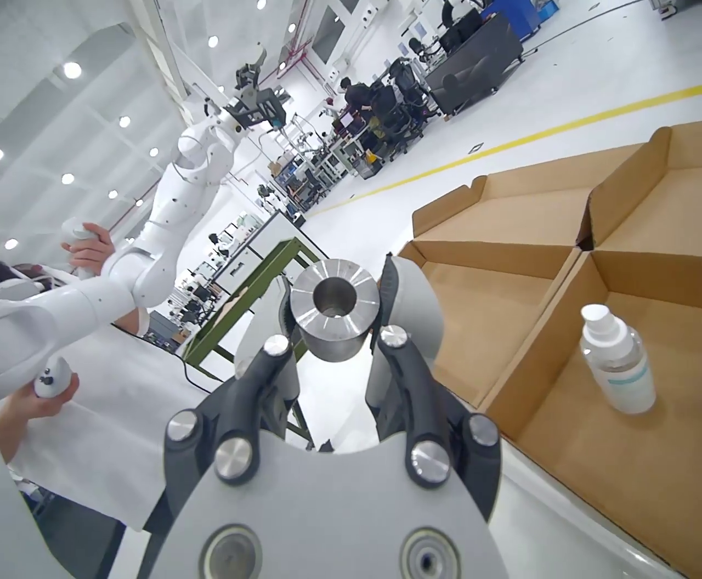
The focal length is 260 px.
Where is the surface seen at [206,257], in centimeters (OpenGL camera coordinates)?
(-306.4, 52.5, -606.1)

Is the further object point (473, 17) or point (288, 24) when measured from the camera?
point (288, 24)

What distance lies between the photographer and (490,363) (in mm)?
333

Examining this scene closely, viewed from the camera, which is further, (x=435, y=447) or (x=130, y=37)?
(x=130, y=37)

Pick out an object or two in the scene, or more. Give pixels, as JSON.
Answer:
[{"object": "silver metal bushing", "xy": [330, 323]}, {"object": "small clear spray bottle", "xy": [620, 362]}]

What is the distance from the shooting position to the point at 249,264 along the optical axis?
2.147 meters

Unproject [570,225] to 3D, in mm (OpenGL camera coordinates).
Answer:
(284, 68, -302)

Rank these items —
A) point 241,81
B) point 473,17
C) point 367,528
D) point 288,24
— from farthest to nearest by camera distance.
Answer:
point 288,24 → point 473,17 → point 241,81 → point 367,528

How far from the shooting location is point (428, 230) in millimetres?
562

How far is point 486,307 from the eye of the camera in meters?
0.390

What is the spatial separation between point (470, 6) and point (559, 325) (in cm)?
427.0

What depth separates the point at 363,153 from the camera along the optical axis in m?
4.716

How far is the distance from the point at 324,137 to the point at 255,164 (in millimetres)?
1811

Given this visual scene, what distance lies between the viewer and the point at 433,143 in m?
3.414

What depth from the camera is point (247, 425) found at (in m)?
0.064

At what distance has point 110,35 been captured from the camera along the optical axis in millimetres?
3274

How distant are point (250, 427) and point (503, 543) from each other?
307 millimetres

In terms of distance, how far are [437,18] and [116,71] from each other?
482.0cm
